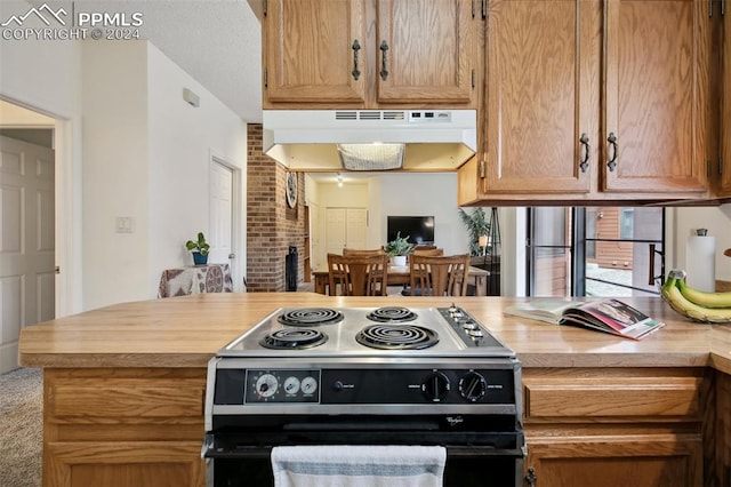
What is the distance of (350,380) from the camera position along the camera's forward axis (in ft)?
2.82

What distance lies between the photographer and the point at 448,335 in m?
1.06

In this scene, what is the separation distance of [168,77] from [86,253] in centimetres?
151

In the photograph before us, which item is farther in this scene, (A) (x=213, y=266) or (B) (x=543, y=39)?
(A) (x=213, y=266)

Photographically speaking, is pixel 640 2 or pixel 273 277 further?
pixel 273 277

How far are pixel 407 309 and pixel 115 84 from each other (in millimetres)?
2768

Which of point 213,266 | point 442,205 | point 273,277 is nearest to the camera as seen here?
point 213,266

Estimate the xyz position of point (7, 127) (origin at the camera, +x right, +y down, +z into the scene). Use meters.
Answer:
(-2.64, -0.85, 2.74)

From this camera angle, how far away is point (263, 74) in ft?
4.38

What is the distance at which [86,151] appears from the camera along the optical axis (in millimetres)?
2723

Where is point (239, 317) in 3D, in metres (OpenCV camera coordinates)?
(-0.46, 0.27, 1.34)

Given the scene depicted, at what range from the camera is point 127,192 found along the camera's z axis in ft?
8.98

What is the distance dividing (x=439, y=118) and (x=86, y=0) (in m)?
2.53

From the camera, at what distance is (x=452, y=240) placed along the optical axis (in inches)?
296

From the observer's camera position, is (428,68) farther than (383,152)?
No

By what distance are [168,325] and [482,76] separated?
1.37m

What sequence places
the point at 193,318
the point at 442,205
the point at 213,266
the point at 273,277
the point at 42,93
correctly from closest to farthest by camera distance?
the point at 193,318 < the point at 42,93 < the point at 213,266 < the point at 273,277 < the point at 442,205

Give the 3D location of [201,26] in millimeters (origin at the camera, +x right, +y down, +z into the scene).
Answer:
(-1151, -1520, 2611)

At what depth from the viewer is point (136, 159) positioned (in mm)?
2730

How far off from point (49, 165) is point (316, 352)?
11.7ft

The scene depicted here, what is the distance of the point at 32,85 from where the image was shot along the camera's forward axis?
7.68ft

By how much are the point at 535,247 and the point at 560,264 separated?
478 mm

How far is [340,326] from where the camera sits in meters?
1.17
